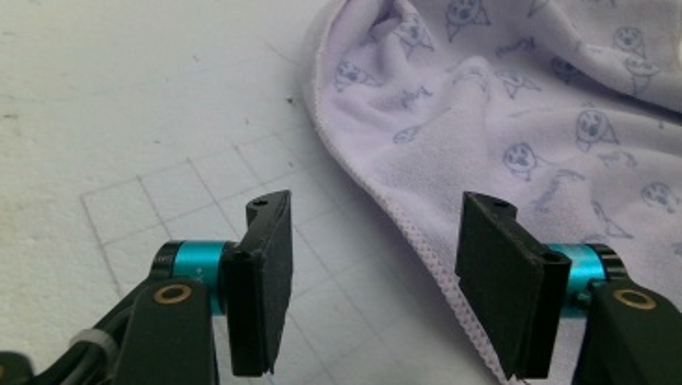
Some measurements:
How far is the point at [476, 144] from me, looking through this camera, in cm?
About 18.3 cm
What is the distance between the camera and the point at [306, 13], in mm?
About 266 mm
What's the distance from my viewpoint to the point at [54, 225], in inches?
About 5.1 in
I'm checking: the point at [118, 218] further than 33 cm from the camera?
Nope
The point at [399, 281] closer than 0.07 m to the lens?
Nope
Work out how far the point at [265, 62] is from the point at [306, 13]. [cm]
About 6.9 cm
